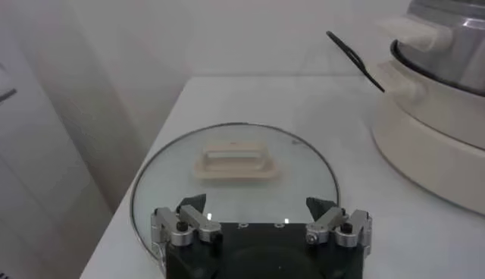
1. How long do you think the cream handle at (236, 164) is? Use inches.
4 inches
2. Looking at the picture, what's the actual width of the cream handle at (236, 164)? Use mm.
47 millimetres
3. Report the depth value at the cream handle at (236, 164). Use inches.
13 inches
